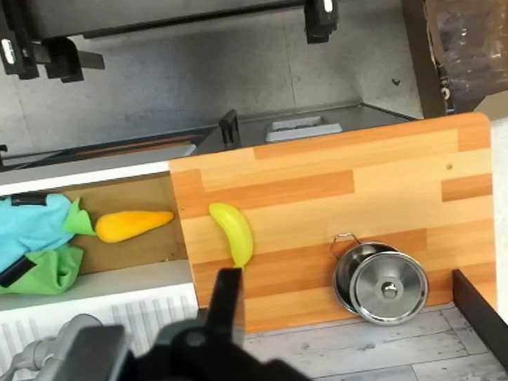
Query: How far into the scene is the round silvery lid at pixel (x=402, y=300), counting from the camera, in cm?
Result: 62.5 centimeters
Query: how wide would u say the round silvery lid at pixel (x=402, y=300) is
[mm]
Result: 93 millimeters
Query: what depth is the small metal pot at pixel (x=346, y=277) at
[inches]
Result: 25.4 inches
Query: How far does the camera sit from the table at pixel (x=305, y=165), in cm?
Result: 63.1 centimeters
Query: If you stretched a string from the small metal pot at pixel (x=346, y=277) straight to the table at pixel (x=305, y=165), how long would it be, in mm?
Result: 150 millimeters
